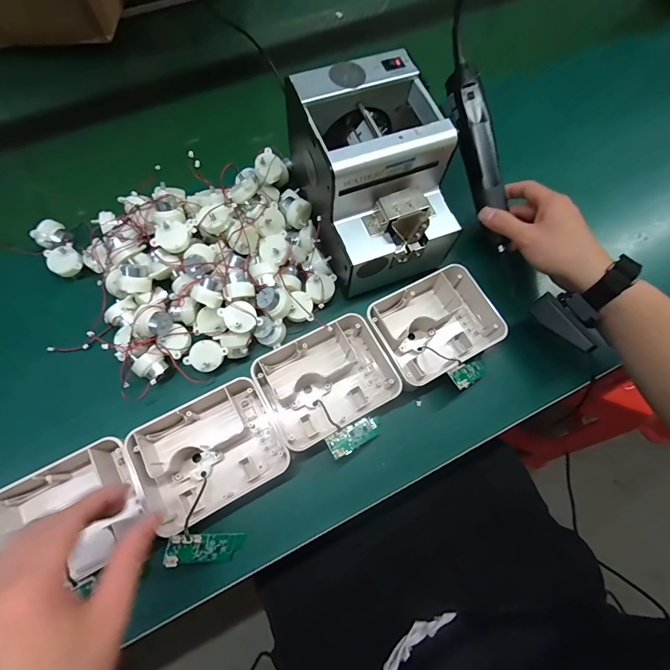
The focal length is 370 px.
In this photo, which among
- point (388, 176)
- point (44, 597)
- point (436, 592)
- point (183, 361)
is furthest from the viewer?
point (436, 592)

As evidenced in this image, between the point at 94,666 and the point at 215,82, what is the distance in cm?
91.1

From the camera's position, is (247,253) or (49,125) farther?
(49,125)

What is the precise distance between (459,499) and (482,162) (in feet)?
1.305

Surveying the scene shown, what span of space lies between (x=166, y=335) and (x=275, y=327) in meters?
0.111

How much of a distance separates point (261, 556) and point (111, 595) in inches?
6.36

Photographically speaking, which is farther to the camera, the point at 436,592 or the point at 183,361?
the point at 436,592

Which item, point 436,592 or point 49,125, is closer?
point 436,592

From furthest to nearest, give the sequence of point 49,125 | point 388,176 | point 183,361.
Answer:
point 49,125
point 183,361
point 388,176

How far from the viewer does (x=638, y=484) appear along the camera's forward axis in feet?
3.224

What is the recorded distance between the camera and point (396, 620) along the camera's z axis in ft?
1.358

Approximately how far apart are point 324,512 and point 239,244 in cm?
30.1

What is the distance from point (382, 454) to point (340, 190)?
27.5 centimetres

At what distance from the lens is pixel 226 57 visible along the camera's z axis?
733mm

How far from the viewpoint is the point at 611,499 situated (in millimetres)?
1035

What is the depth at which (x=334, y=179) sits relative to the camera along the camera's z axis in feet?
1.049

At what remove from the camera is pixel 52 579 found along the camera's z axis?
7.93 inches

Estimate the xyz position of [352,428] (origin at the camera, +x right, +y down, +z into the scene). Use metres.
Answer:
(0.018, 0.093, 0.361)

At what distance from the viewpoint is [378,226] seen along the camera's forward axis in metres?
0.368

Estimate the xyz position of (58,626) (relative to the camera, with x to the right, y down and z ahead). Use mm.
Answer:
(-145, 153, 192)

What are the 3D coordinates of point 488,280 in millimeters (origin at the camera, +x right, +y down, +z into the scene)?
(185, -66, 442)

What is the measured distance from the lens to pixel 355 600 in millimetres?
434

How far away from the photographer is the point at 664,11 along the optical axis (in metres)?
0.660
